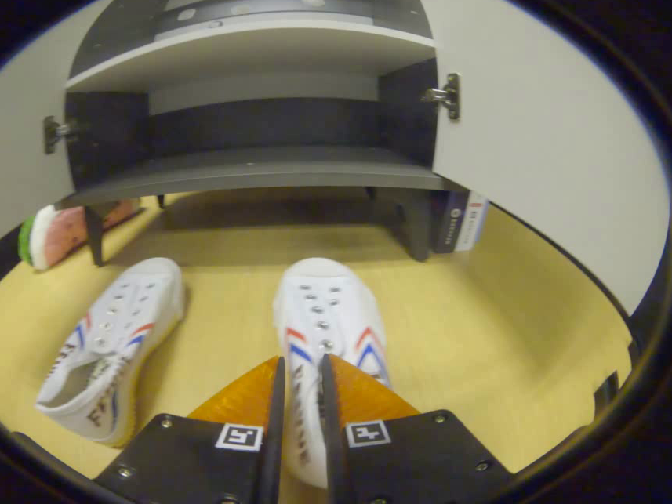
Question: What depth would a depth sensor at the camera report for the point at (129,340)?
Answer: 4.3 inches

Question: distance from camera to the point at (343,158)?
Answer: 11.6 inches

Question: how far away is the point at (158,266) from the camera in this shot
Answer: 7.1 inches

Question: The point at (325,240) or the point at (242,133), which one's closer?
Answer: the point at (325,240)

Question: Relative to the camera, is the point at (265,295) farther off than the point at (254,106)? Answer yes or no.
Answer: no

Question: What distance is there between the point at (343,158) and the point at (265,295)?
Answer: 8.1 inches

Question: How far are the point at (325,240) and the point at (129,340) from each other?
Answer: 10.6 inches

